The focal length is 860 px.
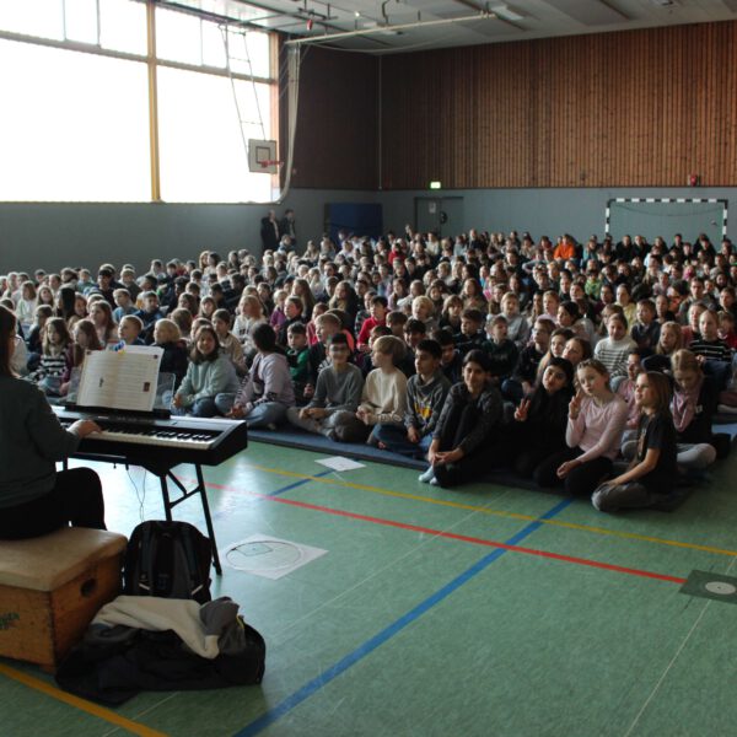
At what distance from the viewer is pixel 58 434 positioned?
12.9 feet

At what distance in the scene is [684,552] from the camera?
5.20m

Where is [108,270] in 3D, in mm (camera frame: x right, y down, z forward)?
(-4220, -1586, 13891)

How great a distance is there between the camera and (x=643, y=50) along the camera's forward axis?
21750 mm

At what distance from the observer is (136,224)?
19875 mm

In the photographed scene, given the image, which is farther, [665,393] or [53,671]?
[665,393]

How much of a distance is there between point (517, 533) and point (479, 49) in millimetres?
21350

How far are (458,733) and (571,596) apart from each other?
1451 mm

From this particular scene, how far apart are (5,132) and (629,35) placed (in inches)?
599

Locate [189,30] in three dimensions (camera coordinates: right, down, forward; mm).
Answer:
(-4258, -8062, 20375)

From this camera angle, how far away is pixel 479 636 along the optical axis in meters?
4.15

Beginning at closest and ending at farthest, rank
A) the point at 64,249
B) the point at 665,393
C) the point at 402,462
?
1. the point at 665,393
2. the point at 402,462
3. the point at 64,249

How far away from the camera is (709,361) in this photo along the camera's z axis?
27.2 feet

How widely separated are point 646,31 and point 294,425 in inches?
701

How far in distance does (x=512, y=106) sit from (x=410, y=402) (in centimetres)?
1848

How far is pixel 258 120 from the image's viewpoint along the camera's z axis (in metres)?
22.6

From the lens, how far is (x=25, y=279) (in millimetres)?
14758

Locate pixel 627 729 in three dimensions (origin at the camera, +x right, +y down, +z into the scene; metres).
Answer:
(1.02, 1.43, 3.38)

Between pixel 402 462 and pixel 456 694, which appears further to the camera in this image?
pixel 402 462

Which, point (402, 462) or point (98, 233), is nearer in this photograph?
point (402, 462)

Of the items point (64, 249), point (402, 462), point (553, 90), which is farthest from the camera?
point (553, 90)

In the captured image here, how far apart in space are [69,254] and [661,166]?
14609 mm

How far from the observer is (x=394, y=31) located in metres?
22.2
